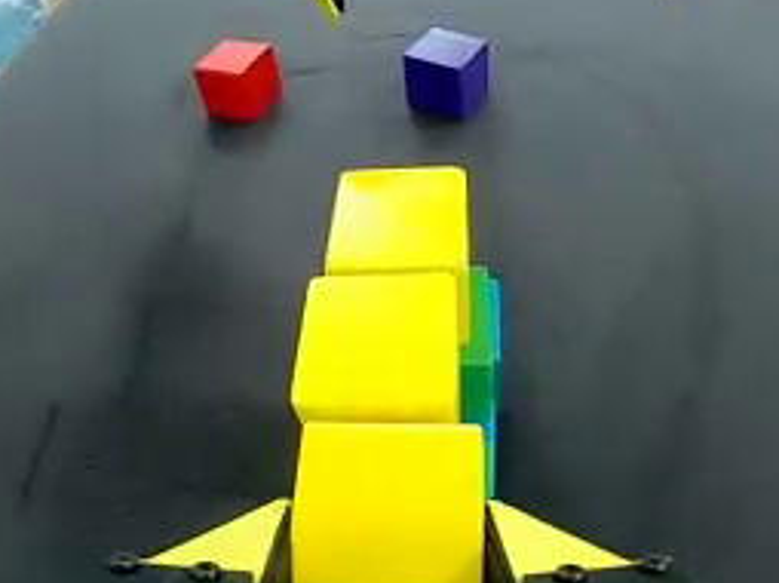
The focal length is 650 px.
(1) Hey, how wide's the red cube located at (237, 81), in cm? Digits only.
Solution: 4
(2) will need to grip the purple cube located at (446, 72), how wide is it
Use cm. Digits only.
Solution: 4
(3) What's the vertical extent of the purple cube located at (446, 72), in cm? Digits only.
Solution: 3
